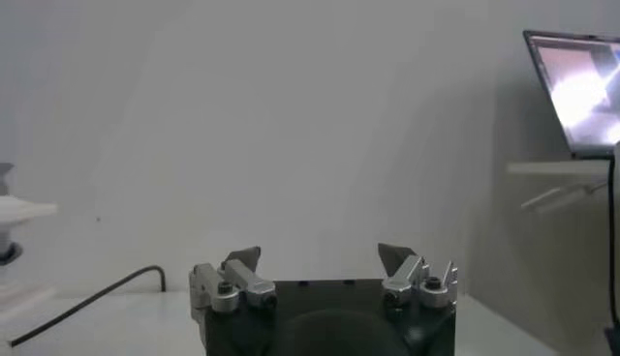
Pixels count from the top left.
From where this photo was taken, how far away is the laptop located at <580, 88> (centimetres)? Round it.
around 56 centimetres

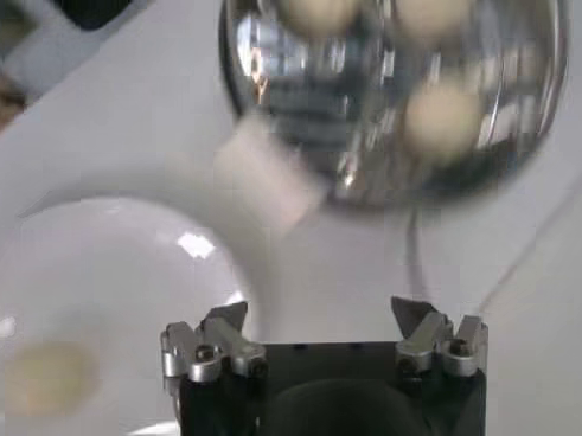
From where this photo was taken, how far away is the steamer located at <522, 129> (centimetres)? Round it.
around 33 centimetres

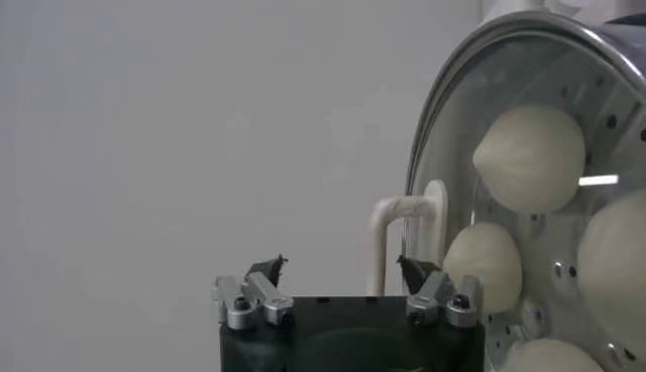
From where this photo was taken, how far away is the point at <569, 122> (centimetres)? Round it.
around 22 centimetres

